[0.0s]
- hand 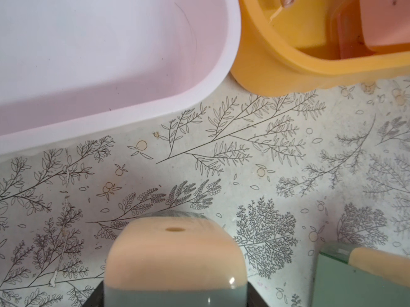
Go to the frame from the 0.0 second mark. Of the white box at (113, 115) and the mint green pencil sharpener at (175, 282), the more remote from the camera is the white box.
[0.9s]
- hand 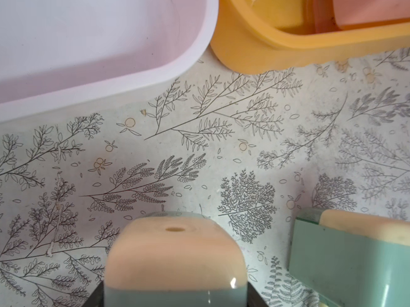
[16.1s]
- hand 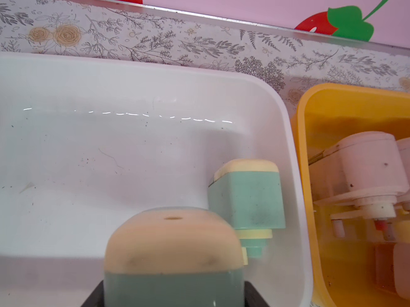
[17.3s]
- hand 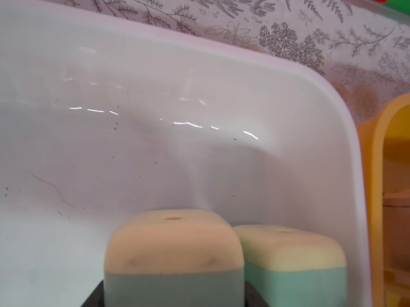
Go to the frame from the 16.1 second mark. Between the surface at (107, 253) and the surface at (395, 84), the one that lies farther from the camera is the surface at (395, 84).
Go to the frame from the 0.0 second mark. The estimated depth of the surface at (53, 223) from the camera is 0.14 meters.
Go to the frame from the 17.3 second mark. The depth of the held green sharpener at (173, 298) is 0.07 meters.
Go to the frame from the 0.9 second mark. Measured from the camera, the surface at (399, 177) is 0.25 meters away.
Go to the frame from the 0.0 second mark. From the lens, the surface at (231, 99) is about 0.19 meters away.
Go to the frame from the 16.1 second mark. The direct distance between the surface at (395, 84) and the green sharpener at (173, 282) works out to 0.49 meters.
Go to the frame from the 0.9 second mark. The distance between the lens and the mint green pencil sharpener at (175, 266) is 0.07 meters.
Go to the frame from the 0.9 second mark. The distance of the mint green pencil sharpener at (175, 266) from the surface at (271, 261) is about 0.16 meters.
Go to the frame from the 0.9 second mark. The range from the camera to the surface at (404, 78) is 0.27 meters.
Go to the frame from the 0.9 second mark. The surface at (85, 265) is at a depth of 0.15 meters.
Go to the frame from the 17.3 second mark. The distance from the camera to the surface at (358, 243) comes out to 0.14 meters.
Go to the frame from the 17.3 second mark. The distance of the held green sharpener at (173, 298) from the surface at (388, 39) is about 0.37 meters.
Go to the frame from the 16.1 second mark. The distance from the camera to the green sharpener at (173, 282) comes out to 0.07 meters.
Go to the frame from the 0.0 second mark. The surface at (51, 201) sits 0.14 meters from the camera.
